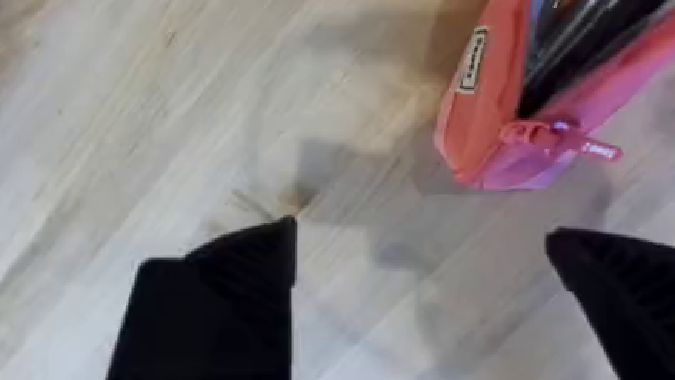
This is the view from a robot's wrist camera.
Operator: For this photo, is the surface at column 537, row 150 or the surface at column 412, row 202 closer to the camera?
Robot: the surface at column 537, row 150
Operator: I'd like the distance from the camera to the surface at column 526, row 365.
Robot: 0.380 m
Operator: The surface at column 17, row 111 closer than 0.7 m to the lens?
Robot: yes
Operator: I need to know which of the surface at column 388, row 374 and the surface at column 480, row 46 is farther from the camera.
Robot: the surface at column 388, row 374
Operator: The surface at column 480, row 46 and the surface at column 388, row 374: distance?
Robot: 0.225 m
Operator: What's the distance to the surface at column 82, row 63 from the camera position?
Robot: 0.391 m
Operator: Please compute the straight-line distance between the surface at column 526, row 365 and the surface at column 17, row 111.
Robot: 0.403 m
